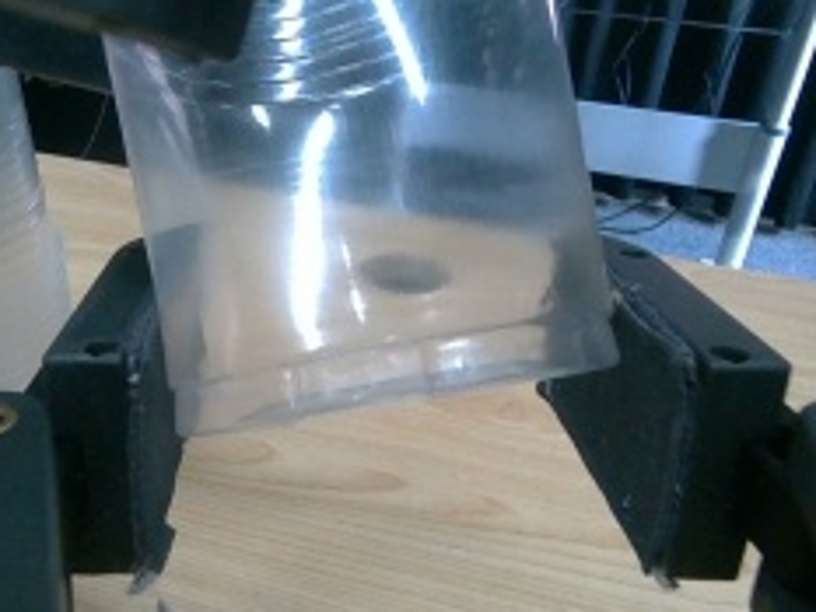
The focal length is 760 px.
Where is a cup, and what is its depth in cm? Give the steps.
Pixel: (365, 187)
Edges: (131, 160), (569, 82)
Span in pixels = √((569 - 131)² + (160 - 82)²) = 445 px
Real span ≈ 4.6 cm
Depth = focal length · real span / span in pixels = 760 · 4.6 / 445 = 7.9 cm
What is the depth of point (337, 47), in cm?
7.3
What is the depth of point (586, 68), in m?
1.986
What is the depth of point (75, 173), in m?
0.539
